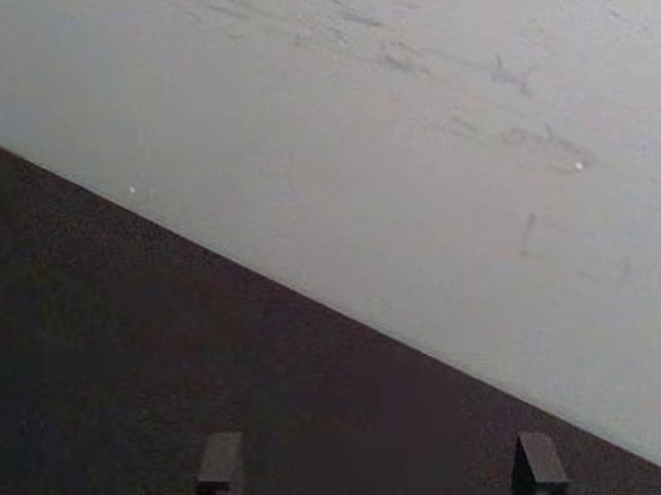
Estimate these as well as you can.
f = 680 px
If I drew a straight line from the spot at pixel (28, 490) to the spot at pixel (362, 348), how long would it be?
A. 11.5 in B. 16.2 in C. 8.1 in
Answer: C. 8.1 in
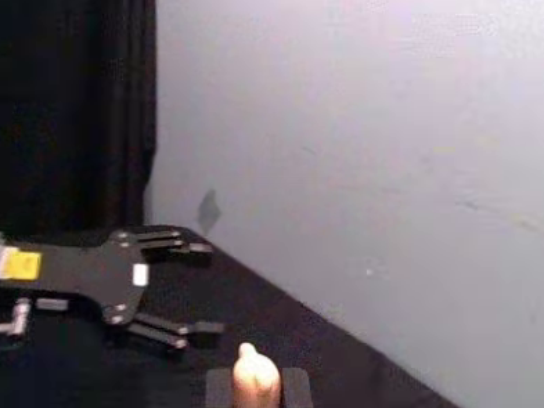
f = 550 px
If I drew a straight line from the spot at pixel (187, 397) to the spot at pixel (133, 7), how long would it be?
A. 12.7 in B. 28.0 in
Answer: B. 28.0 in
